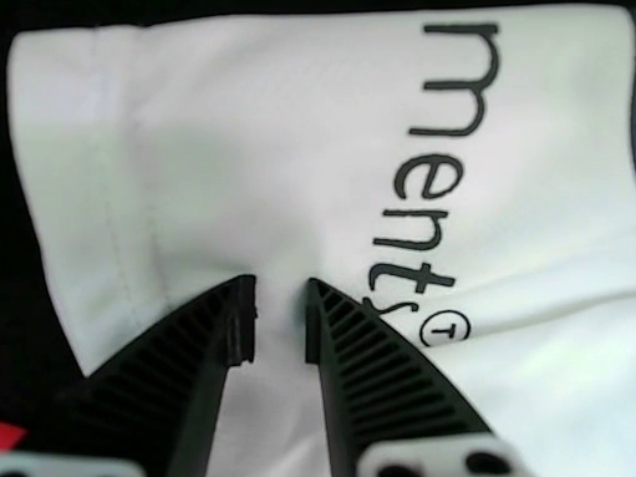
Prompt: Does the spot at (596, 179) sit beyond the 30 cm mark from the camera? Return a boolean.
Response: False

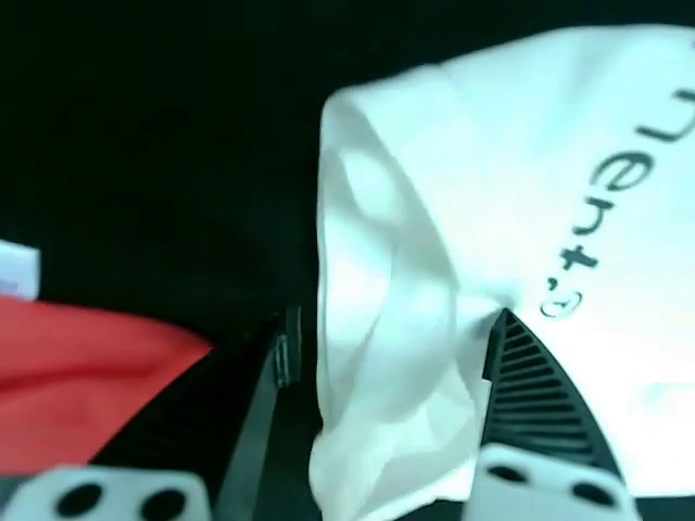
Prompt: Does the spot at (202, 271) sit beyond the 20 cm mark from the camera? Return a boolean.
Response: False

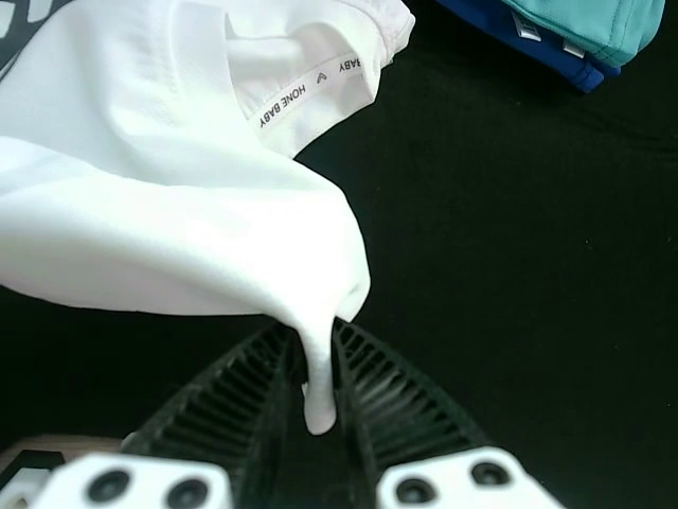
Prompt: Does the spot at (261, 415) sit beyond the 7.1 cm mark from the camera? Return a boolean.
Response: True

